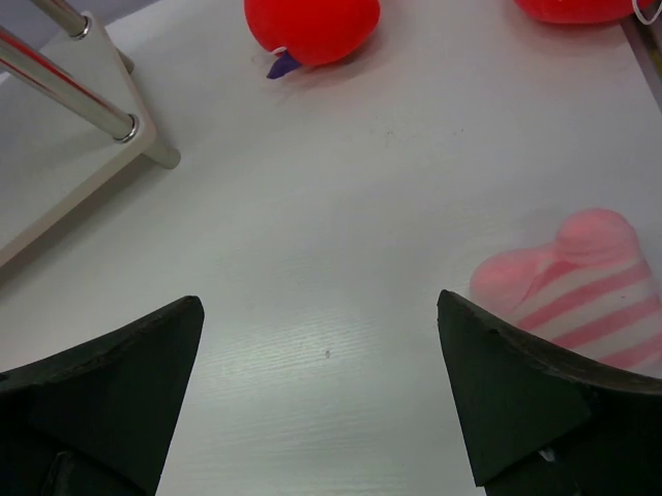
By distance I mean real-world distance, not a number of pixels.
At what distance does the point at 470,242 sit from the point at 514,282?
0.047m

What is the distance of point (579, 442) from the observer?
6.4 centimetres

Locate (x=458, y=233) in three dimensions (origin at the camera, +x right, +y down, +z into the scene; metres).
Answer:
(0.100, -0.014, 0.325)

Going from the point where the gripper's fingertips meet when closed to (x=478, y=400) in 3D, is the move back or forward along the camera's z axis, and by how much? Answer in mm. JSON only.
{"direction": "back", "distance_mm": 41}

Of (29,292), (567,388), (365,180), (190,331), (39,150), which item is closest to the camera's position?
(567,388)

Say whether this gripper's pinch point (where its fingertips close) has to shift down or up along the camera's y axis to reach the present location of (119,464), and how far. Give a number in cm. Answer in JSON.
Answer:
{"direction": "down", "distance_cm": 2.9}

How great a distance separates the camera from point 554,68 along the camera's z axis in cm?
33.4

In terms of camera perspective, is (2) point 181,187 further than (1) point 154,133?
Yes

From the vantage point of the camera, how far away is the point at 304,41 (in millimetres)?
346

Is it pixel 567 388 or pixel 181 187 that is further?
pixel 181 187

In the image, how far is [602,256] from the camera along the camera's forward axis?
238 mm

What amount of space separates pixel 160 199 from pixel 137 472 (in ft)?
1.205

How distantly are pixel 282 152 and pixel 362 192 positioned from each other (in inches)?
3.66

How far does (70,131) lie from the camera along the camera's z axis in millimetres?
396

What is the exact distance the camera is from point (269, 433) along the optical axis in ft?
1.088

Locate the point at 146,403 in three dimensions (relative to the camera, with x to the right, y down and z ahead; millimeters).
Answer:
(-48, 39, 104)

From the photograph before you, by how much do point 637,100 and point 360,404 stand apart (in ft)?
1.034

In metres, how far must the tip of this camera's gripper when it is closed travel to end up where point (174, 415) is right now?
0.059

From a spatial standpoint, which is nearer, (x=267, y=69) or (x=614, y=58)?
(x=614, y=58)

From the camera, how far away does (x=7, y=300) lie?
0.456 meters

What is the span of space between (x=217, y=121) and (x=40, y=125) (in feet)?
0.584

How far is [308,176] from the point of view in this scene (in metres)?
0.378

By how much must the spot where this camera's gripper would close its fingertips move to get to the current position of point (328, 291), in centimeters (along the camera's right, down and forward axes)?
(0.1, 1.5, 19.7)

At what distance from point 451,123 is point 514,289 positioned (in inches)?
5.97

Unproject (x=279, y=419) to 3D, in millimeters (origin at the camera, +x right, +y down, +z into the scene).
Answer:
(-43, 137, 332)

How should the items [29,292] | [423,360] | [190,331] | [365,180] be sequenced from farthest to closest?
[29,292]
[365,180]
[423,360]
[190,331]

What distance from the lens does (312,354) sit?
336 mm
